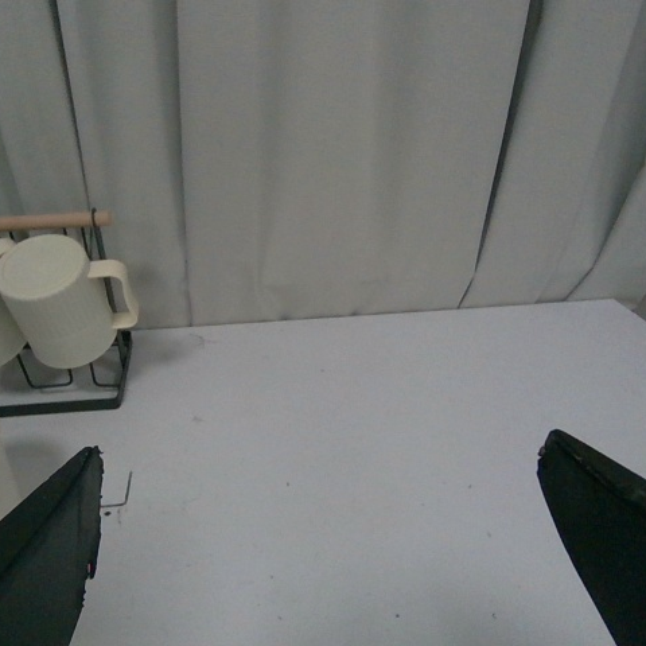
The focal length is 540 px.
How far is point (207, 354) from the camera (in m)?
0.608
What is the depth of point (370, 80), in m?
0.495
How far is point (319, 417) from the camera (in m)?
0.512
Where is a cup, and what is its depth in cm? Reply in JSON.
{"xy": [49, 283], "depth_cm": 42.6}
